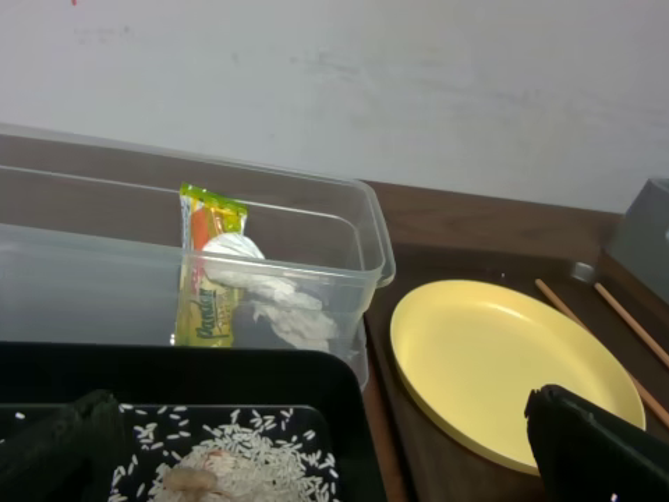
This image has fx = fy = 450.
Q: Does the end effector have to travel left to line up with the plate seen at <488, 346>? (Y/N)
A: N
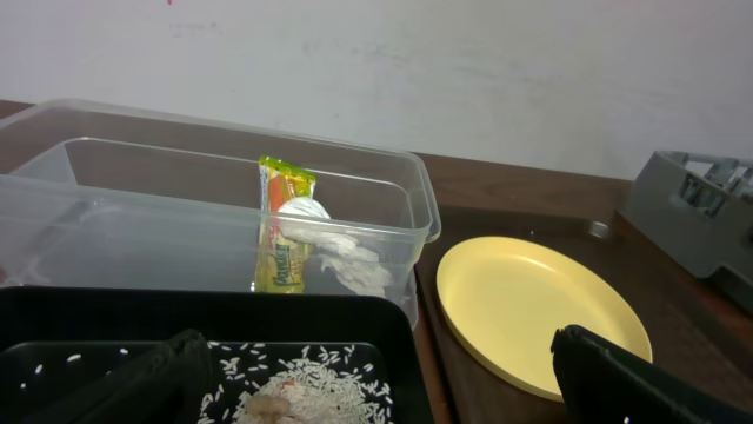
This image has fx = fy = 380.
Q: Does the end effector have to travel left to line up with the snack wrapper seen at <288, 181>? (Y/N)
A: Y
